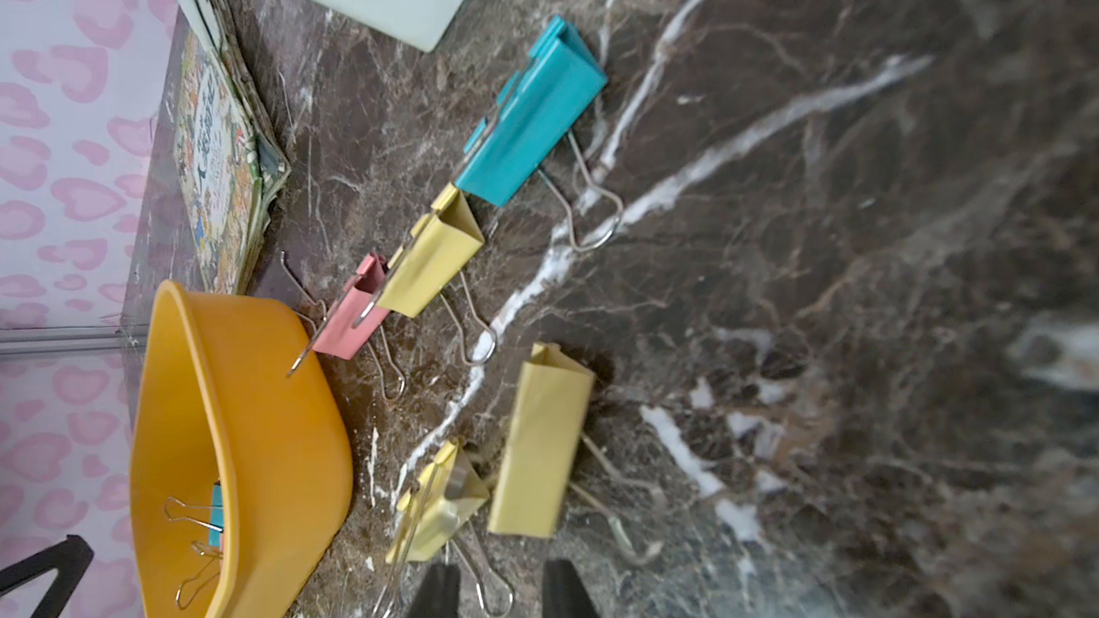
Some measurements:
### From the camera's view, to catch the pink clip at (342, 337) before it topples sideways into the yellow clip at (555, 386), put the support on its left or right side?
Right

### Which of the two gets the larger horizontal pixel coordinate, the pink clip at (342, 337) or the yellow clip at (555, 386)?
The yellow clip

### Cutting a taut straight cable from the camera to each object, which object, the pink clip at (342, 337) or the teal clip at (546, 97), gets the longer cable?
The pink clip

